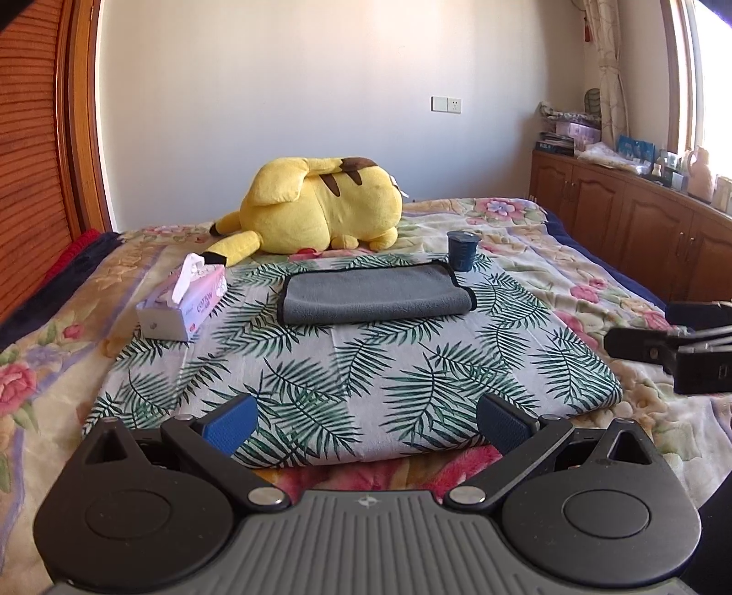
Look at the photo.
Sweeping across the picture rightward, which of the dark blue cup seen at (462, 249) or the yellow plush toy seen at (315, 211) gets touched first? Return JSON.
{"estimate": "the yellow plush toy"}
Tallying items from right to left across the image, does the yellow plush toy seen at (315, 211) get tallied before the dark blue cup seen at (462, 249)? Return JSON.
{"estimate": "no"}
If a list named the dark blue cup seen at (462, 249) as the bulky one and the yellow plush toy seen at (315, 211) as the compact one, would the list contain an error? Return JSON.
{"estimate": "yes"}
